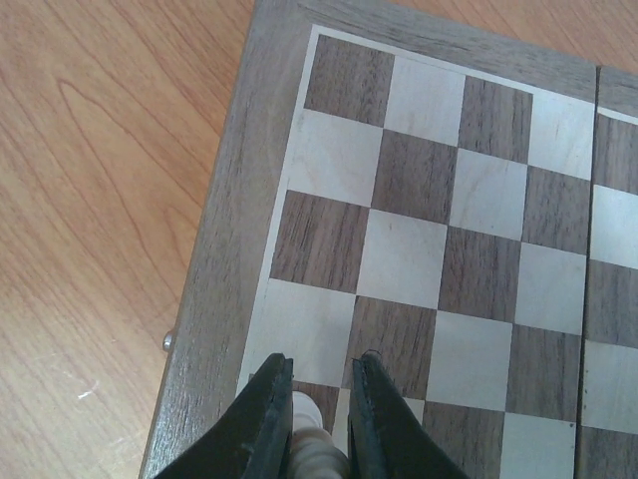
A string stretched from the spot at pixel [570, 266] to the spot at pixel [156, 284] would measure 157 mm.
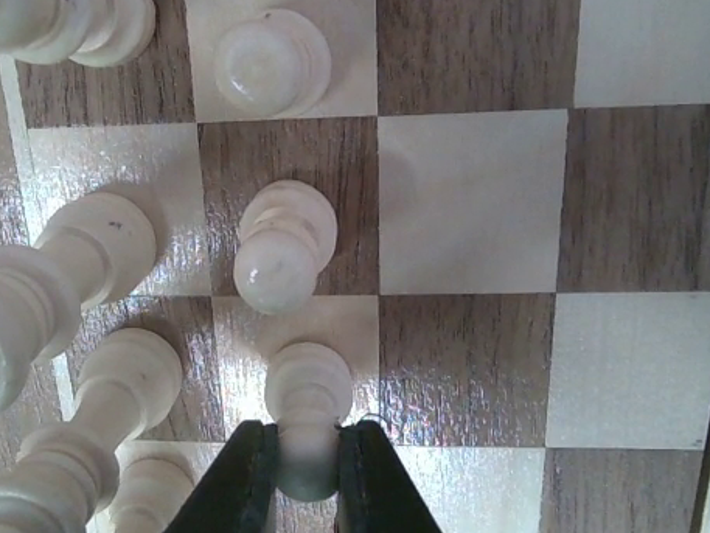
A string stretched from the spot at pixel [188, 238] to the spot at pixel [246, 339] would measure 21 mm.
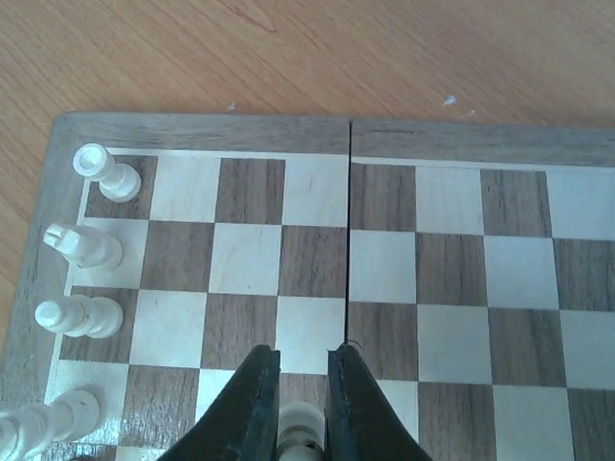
A string stretched from the spot at pixel [406, 164] to the spot at pixel [202, 149] would measure 94 mm.
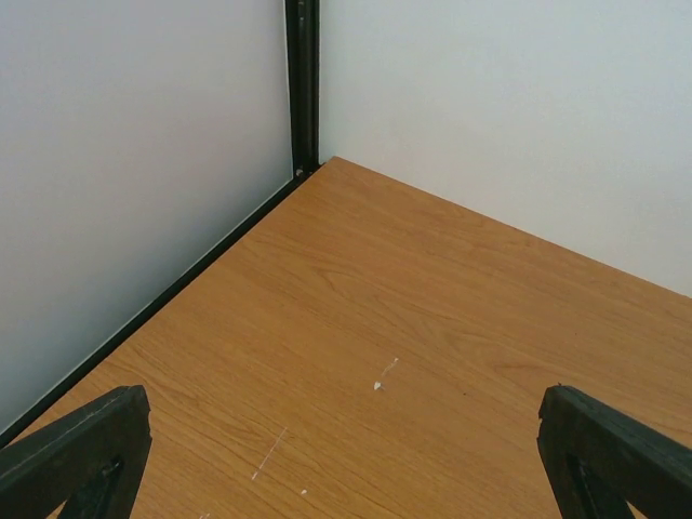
A string stretched from the spot at pixel [201, 302] to the spot at pixel [428, 480] would measure 268 mm.
